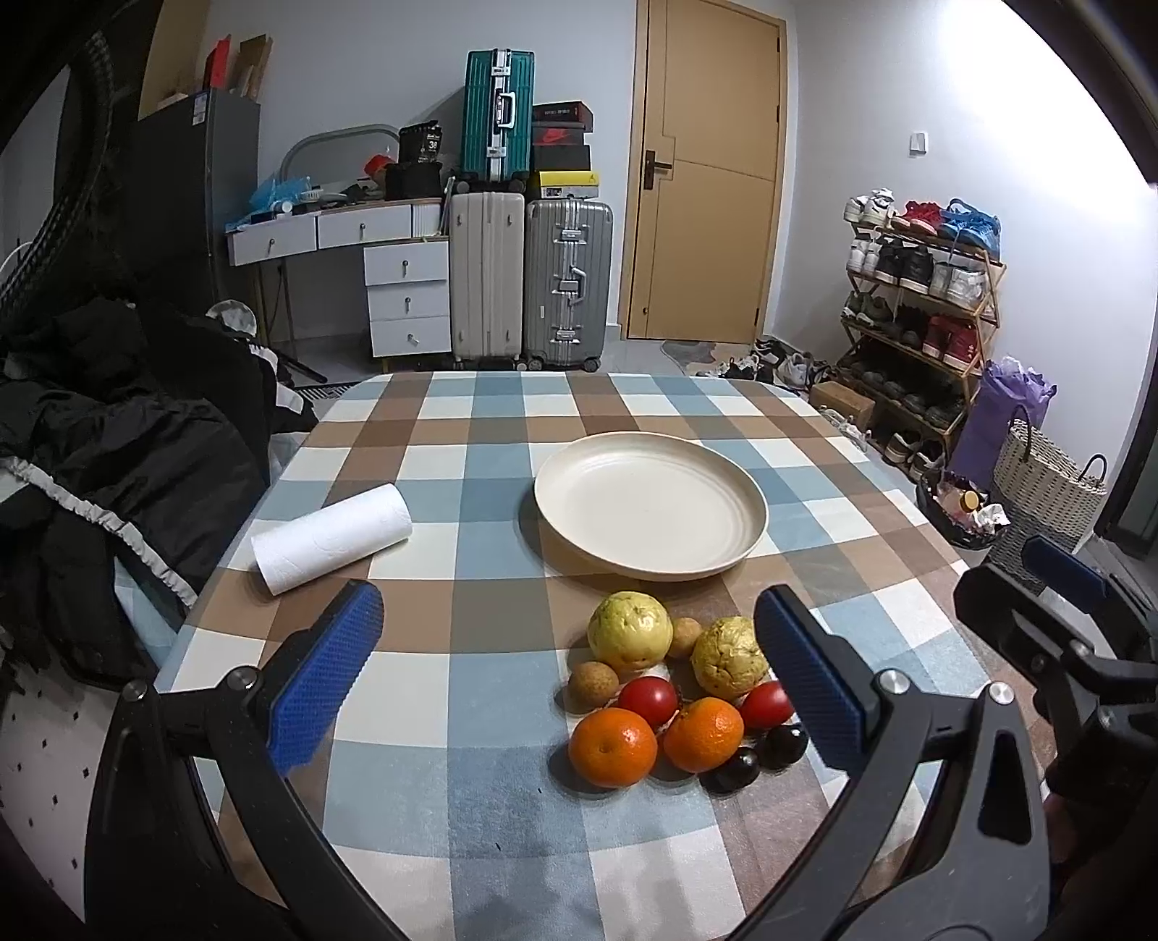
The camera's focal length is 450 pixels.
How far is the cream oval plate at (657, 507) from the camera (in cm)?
38.1
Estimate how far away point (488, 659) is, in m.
0.25
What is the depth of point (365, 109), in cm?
153.2
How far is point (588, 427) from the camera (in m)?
0.52
